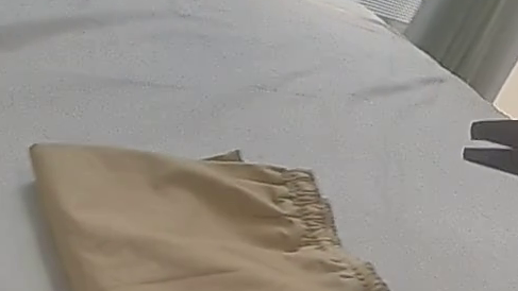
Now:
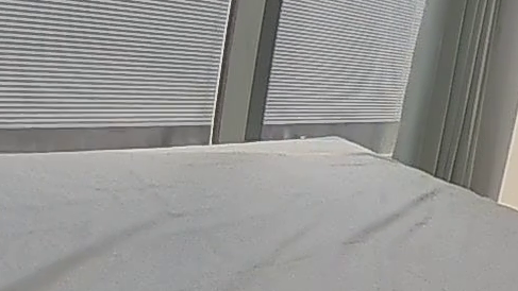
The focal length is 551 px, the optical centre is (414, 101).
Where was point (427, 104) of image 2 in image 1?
[445, 7]
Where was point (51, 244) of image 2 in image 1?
[45, 4]
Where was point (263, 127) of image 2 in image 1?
out of view
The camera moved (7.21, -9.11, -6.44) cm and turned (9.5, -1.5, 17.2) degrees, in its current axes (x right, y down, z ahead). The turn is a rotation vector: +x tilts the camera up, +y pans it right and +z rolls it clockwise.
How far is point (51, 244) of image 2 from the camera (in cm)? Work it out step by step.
Match in image 1: (45, 4)
Lens distortion: too large to triangulate
Estimated depth ≈ 73.7 cm
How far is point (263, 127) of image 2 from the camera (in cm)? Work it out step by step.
Match in image 1: out of view, so can't triangulate
Estimated depth ≈ 171.7 cm
